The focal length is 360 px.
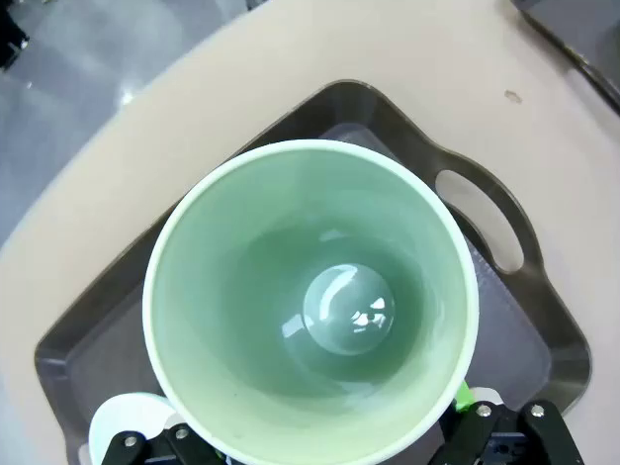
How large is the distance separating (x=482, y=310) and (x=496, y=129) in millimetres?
148

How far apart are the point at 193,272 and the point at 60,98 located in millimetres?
1788

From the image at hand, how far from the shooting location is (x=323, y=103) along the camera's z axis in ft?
0.852

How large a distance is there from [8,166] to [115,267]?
5.671 ft

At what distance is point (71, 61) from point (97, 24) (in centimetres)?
24.4

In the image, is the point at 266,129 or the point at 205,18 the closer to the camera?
the point at 266,129

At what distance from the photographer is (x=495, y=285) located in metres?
0.235

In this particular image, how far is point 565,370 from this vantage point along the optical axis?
0.206 metres

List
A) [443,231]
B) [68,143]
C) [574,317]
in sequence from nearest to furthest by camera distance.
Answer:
1. [443,231]
2. [574,317]
3. [68,143]

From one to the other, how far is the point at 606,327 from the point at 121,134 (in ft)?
1.516

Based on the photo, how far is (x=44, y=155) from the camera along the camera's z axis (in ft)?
4.160

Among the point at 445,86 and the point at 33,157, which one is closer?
the point at 445,86

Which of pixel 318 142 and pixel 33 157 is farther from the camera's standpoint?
pixel 33 157

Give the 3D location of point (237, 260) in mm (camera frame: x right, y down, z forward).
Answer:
(-25, 10, 123)

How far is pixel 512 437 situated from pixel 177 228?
0.361ft

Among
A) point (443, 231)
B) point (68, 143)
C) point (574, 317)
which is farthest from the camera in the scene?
point (68, 143)

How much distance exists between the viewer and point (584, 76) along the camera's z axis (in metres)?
0.270

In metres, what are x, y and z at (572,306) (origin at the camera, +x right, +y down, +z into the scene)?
(0.212, 0.058, 0.231)

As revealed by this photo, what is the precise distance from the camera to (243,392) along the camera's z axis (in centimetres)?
11.0

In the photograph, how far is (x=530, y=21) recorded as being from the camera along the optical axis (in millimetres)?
277

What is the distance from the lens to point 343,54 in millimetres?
284

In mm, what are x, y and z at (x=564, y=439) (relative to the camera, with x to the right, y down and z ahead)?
(68, 54, 66)

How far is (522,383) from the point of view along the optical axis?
21.8 cm
